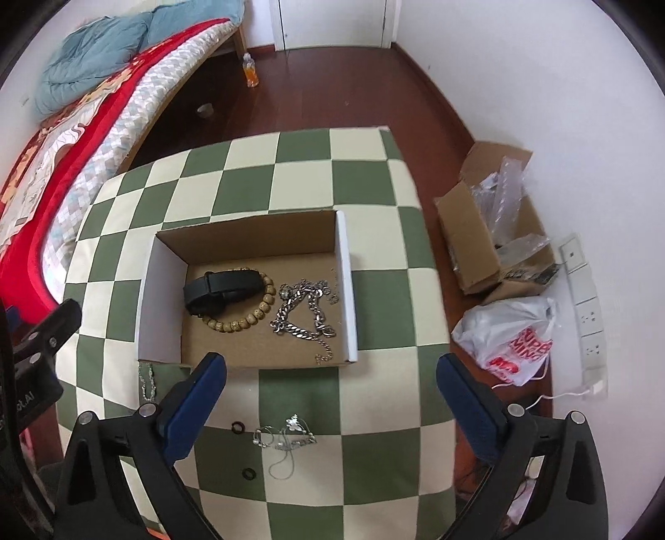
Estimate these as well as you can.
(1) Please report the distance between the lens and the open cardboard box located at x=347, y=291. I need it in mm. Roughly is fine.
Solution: Estimated at 180 millimetres.
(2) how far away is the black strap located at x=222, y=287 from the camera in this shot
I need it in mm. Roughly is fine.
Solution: About 210 millimetres from the camera.
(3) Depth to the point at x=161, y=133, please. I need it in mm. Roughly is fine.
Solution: 1031 millimetres, roughly.
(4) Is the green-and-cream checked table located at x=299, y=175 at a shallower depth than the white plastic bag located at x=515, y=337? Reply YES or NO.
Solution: YES.
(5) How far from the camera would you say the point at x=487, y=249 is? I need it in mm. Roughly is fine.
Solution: The depth is 556 millimetres.
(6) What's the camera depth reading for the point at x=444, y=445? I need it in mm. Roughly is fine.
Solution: Its depth is about 200 millimetres.
